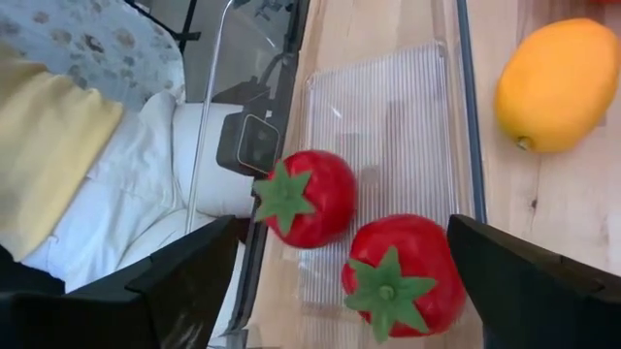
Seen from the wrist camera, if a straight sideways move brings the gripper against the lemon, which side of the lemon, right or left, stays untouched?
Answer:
right
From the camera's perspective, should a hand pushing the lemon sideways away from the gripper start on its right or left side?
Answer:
left
